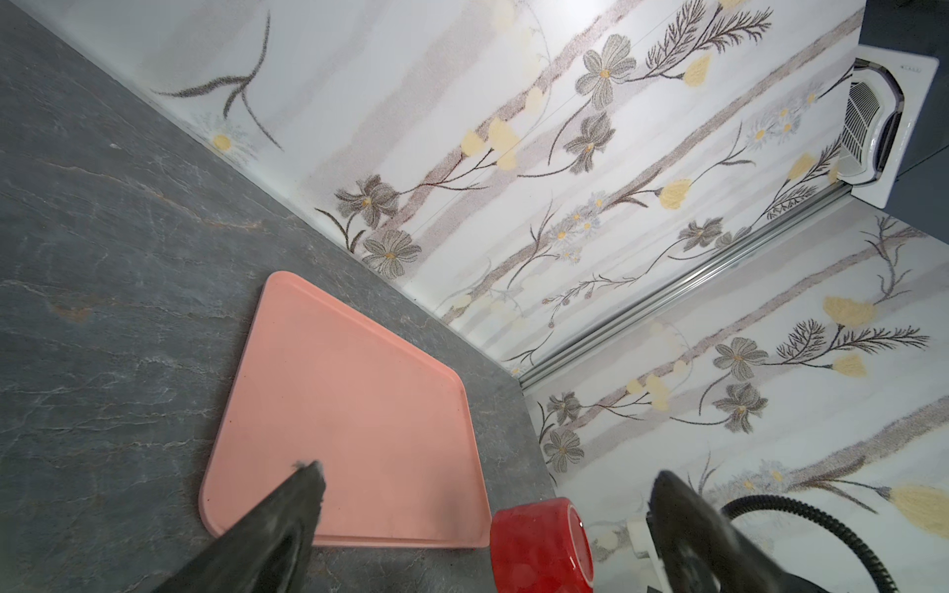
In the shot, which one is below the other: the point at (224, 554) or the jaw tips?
the point at (224, 554)
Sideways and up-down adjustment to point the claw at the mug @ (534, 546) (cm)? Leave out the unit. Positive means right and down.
5, 27
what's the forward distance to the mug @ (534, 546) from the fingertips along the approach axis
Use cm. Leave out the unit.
13
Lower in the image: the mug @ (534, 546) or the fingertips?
the mug @ (534, 546)
